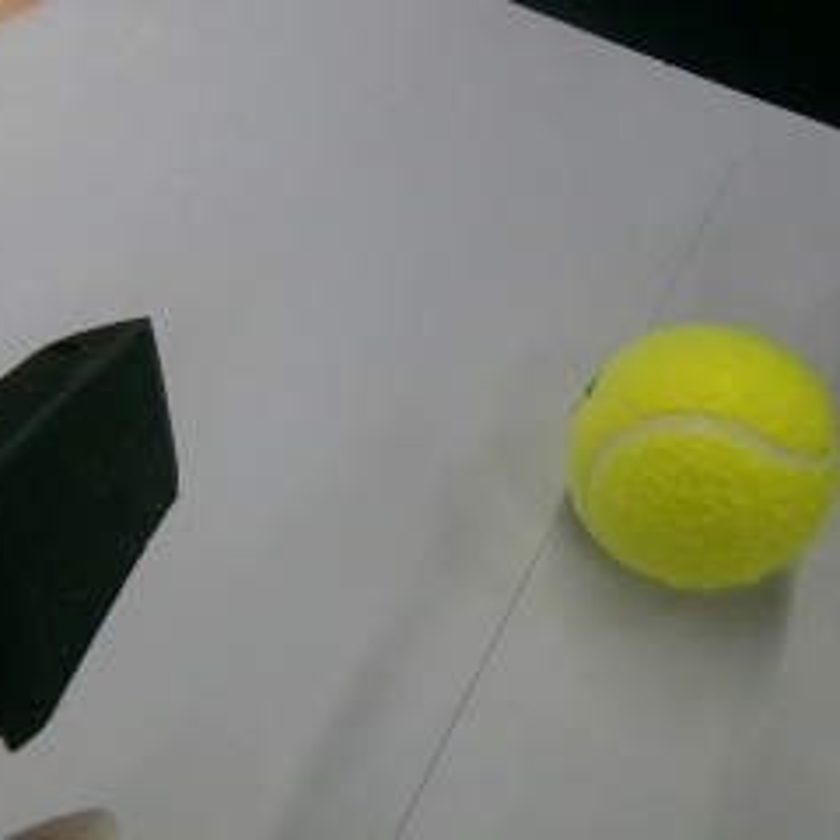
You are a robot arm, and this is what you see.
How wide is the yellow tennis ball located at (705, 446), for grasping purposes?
Roughly 62 mm.
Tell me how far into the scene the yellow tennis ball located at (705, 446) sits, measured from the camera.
Approximately 165 mm.
